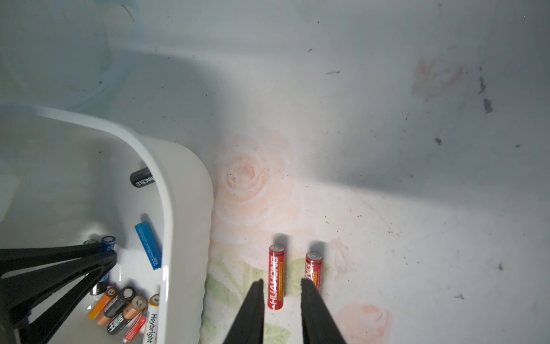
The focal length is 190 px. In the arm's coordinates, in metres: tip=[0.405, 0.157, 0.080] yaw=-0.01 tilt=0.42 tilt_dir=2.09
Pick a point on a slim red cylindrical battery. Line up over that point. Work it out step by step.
Slim red cylindrical battery: pixel (276, 248)
Spot straight below the gripper: (294, 233)
Offset right in the picture ≈ -0.014 m
Offset up in the picture ≈ -0.011 m
Picture right, in the arm's axes = (cos(yaw), sin(yaw)) = (cos(-0.01), sin(-0.01)) = (1.000, -0.010)
Picture up, in the arm's axes = (-sin(yaw), cos(yaw)) = (0.010, 1.000)
Move = offset right × picture right + offset up × picture up = -0.014 × (1.000, -0.010) + (-0.011) × (0.010, 1.000) = (-0.014, -0.011) m
Goal = tip + move = (0.405, 0.157) + (-0.014, -0.011) = (0.391, 0.146) m
Distance to move = √((-0.014)² + (-0.011)²) = 0.018 m
Lined up to begin with (within 0.02 m)? 0.018 < 0.02, so yes
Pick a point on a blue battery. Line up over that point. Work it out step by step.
Blue battery: pixel (144, 231)
Spot straight below the gripper: (294, 233)
Offset right in the picture ≈ -0.141 m
Offset up in the picture ≈ -0.008 m
Picture right, in the arm's axes = (cos(yaw), sin(yaw)) = (cos(-0.01), sin(-0.01)) = (1.000, -0.010)
Picture up, in the arm's axes = (-sin(yaw), cos(yaw)) = (0.010, 1.000)
Move = offset right × picture right + offset up × picture up = -0.141 × (1.000, -0.010) + (-0.008) × (0.010, 1.000) = (-0.141, -0.007) m
Goal = tip + move = (0.405, 0.157) + (-0.141, -0.007) = (0.264, 0.150) m
Distance to move = √((-0.141)² + (-0.007)²) = 0.141 m
Lined up to begin with (within 0.02 m)? 0.141 ≥ 0.02, so no
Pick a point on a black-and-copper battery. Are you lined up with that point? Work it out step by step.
Black-and-copper battery: pixel (138, 304)
Spot straight below the gripper: (294, 233)
Offset right in the picture ≈ -0.156 m
Offset up in the picture ≈ -0.083 m
Picture right, in the arm's axes = (cos(yaw), sin(yaw)) = (cos(-0.01), sin(-0.01)) = (1.000, -0.010)
Picture up, in the arm's axes = (-sin(yaw), cos(yaw)) = (0.010, 1.000)
Move = offset right × picture right + offset up × picture up = -0.156 × (1.000, -0.010) + (-0.083) × (0.010, 1.000) = (-0.157, -0.081) m
Goal = tip + move = (0.405, 0.157) + (-0.157, -0.081) = (0.248, 0.076) m
Distance to move = √((-0.157)² + (-0.081)²) = 0.177 m
Lined up (within 0.02 m)? 0.177 ≥ 0.02, so no
